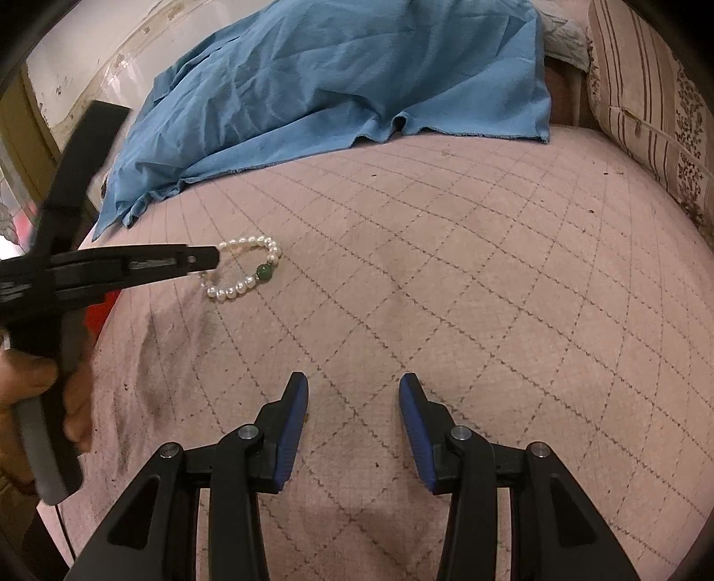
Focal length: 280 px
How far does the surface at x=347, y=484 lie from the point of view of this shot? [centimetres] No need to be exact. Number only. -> 10
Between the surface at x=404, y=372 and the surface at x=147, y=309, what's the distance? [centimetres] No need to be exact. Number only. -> 25
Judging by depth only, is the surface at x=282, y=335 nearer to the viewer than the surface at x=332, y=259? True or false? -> True.
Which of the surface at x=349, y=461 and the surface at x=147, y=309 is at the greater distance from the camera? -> surface at x=147, y=309
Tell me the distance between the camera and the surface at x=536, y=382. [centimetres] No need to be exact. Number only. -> 11
